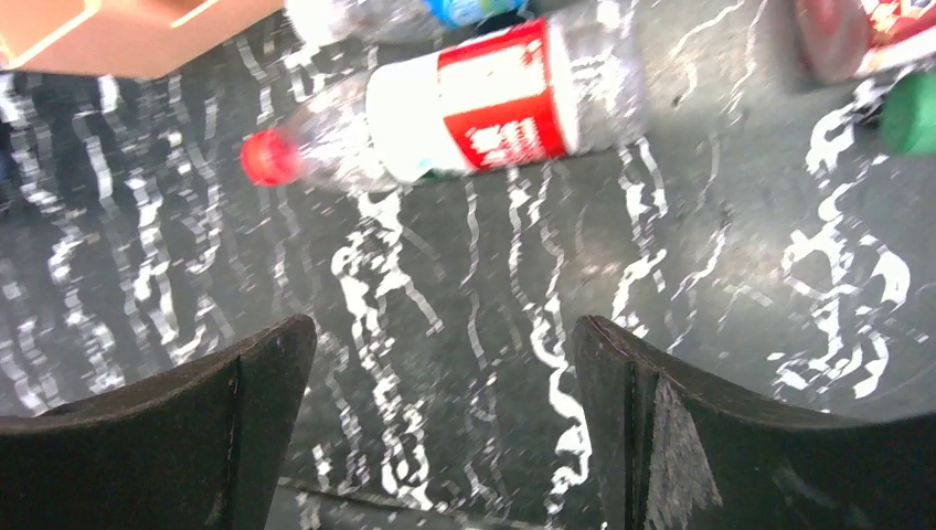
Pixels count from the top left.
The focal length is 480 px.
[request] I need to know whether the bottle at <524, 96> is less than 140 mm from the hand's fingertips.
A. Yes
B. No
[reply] A
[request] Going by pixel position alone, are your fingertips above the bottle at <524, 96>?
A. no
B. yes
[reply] A
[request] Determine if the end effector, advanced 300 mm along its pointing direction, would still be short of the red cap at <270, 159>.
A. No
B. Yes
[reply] A
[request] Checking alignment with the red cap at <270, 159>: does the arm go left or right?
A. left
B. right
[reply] A
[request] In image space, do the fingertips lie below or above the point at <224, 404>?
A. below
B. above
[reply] B
